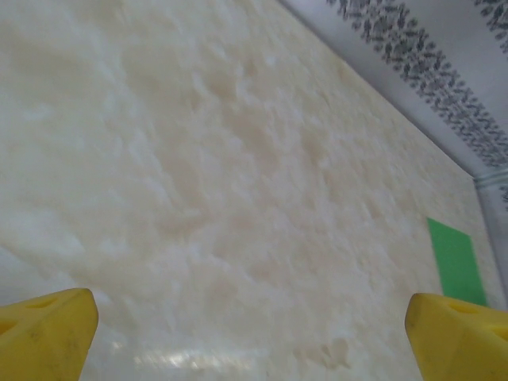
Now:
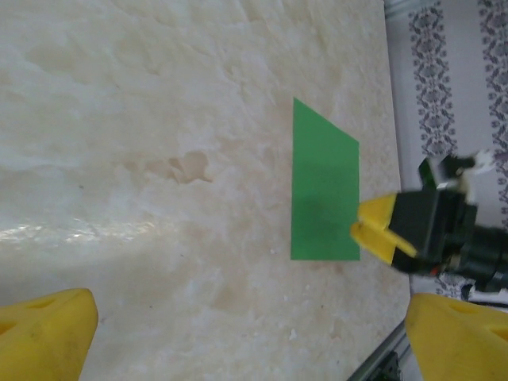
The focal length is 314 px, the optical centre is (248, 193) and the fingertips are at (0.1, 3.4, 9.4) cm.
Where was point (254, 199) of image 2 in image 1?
out of view
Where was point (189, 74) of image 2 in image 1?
[334, 270]
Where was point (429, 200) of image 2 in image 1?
out of view
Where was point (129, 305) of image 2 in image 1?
out of view
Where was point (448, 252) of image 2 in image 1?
out of view
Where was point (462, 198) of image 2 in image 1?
out of view
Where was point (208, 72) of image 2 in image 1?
[347, 265]
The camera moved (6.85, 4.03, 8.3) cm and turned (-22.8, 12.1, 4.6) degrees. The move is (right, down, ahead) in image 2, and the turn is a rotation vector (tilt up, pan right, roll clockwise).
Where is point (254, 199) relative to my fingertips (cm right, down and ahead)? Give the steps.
Same point in image 1: out of view, so can't triangulate
Depth by eye ≈ 31.0 cm
Right of the camera = (x - centre x) · depth / focal length = (254 - 248) · 31.0 / 314 = 0.6 cm
Down from the camera = (y - centre y) · depth / focal length = (199 - 193) · 31.0 / 314 = 0.6 cm
From the fingertips = (right, down, depth) - fingertips = (0.6, 0.6, 31.0) - (0.1, 3.4, 9.4) = (0.5, -2.8, 21.6) cm
Would the fingertips close on that exact spot? no
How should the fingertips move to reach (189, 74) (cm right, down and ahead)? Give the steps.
Same point in image 1: (334, 270)
Lens distortion: small
Corrected for the turn = (334, 270) rotated by (22.8, -12.1, -4.6) degrees = (265, 138)
Disparity in x = 265 - 189 = 76 px
Pixels from centre = 265 - 248 = 17 px
Depth = (focal length · move right - pixels from centre · move ahead) / disparity = (314 · 6.85 - 17 · 8.3) / 76 = (2150.9 - 141.1) / 76 = 2009.8 / 76 = 26.4 cm
Right of the camera = (x - centre x) · depth / focal length = (189 - 248) · 26.4 / 314 = -5.0 cm
Down from the camera = (y - centre y) · depth / focal length = (74 - 193) · 26.4 / 314 = -10.0 cm
From the fingertips = (right, down, depth) - fingertips = (-5.0, -10.0, 26.4) - (0.1, 3.4, 9.4) = (-5.1, -13.4, 17.0) cm
Would the fingertips close on that exact spot? no
